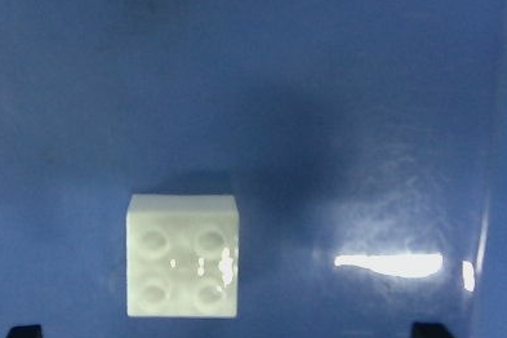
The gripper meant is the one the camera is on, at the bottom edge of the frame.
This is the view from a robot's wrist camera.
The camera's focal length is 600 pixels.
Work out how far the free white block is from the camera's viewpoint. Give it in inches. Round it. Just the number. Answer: 7
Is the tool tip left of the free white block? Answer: No.
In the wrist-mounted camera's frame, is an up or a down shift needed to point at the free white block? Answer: up
